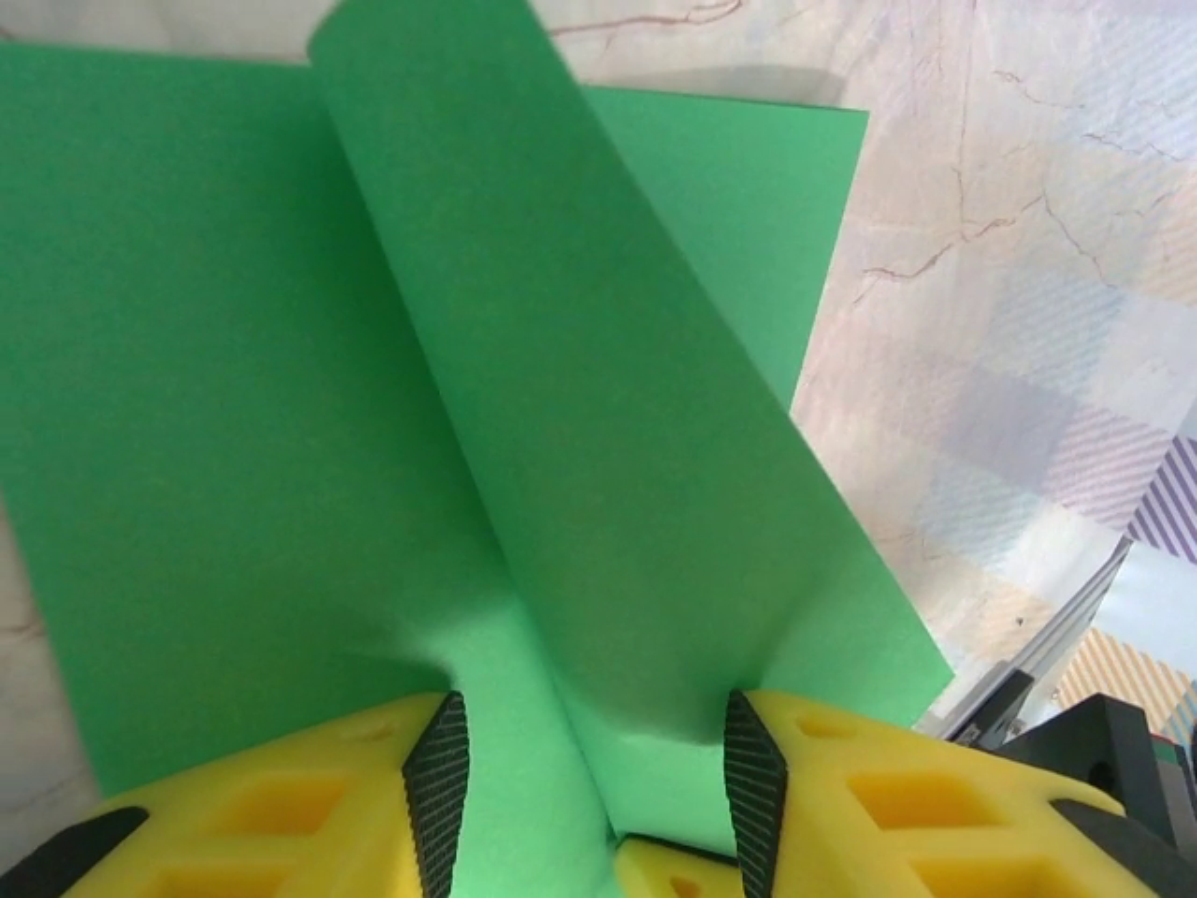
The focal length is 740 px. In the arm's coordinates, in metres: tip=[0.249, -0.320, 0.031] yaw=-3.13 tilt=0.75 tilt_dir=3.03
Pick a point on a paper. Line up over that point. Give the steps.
Paper: pixel (618, 468)
Where the gripper would land: (572, 710)
Error right in the picture ≈ 0.002 m
Error up in the picture ≈ 0.038 m
Picture right, in the arm's axes = (cos(yaw), sin(yaw)) = (cos(-3.13), sin(-3.13)) = (-1.000, -0.012)
Picture up, in the arm's axes = (-sin(yaw), cos(yaw)) = (0.012, -1.000)
Move = error right × picture right + error up × picture up = 0.002 × (-1.000, -0.012) + 0.038 × (0.012, -1.000) = (-0.002, -0.038) m
Goal = tip + move = (0.249, -0.320) + (-0.002, -0.038) = (0.247, -0.358) m
Distance to move = √((-0.002)² + (-0.038)²) = 0.038 m
Lined up already (within 0.02 m)? 0.038 ≥ 0.02, so no
